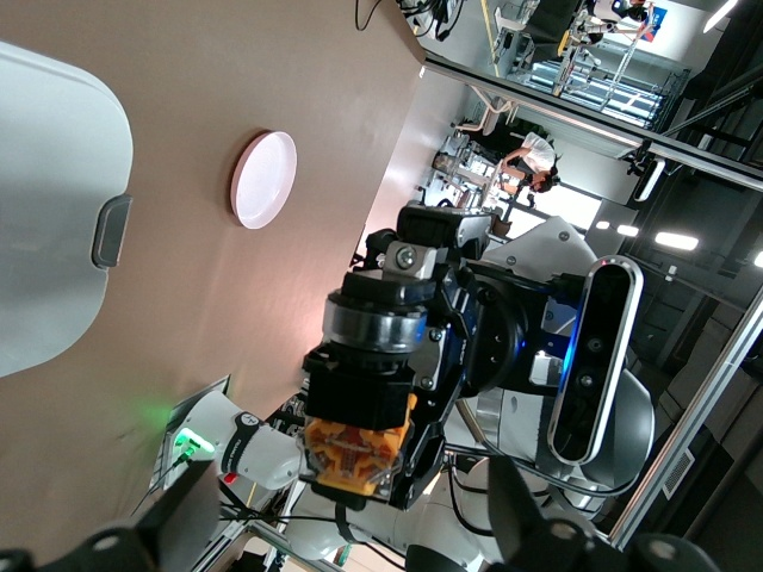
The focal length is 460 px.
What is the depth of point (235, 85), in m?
0.691
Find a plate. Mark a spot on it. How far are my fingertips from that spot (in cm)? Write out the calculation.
Where the fingertips would meet: pixel (356, 465), depth ~ 16.4 cm
Plate: pixel (266, 169), depth ~ 83.4 cm
Ahead = object depth - fingertip depth = 83.4 - 16.4 = 67.0 cm
Right of the fingertips ~ -20.5 cm
Down from the fingertips ~ -28.2 cm
Straight-line distance = sqrt(ahead**2 + right**2 + down**2) = sqrt(67.0**2 + (-20.5)**2 + (-28.2)**2) = 75.5 cm
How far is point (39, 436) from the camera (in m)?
0.635
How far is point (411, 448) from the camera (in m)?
0.233
